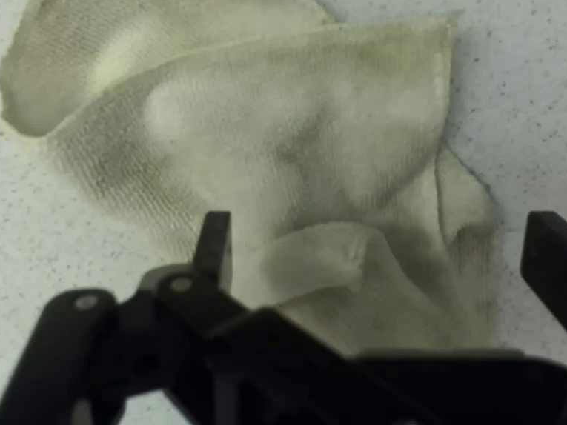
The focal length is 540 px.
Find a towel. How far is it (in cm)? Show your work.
Pixel: (196, 94)
Endpoints: (26, 8), (495, 231)
Apparent span = √((495 - 26)² + (231 - 8)²) = 519 px
Physical span ≈ 20.8 cm
Depth = focal length · physical span / apparent span = 540 · 20.8 / 519 = 21.6 cm
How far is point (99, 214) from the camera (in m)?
0.233
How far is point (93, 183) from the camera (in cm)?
19.7
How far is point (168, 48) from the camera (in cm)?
21.2
